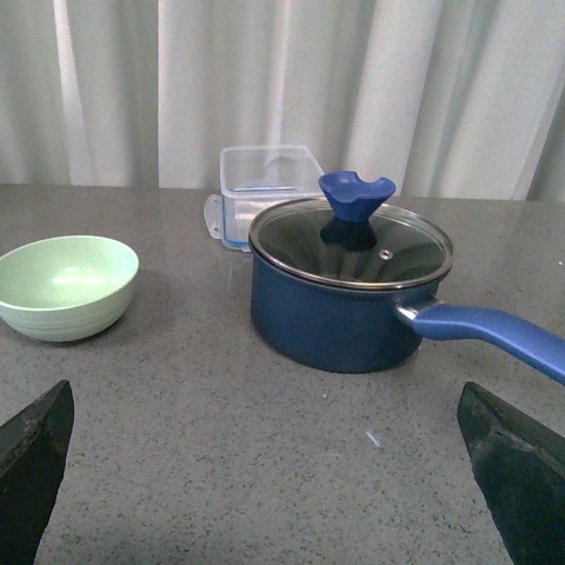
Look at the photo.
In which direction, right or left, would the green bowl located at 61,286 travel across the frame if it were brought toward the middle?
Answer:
right
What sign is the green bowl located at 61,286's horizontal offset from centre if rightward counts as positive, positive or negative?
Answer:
negative
